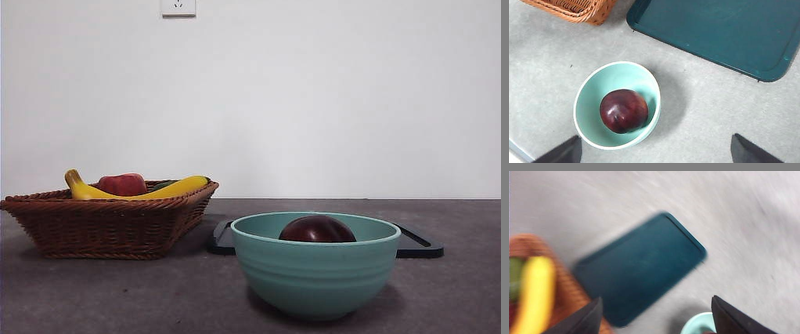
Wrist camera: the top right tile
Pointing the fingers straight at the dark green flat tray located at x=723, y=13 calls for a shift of 104 mm right and 14 mm up.
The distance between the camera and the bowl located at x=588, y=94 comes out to 381 mm.
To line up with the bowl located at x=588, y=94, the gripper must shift left.
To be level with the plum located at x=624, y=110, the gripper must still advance 199 mm.
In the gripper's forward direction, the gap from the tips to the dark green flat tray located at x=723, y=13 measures 323 mm.
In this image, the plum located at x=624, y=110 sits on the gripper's left.
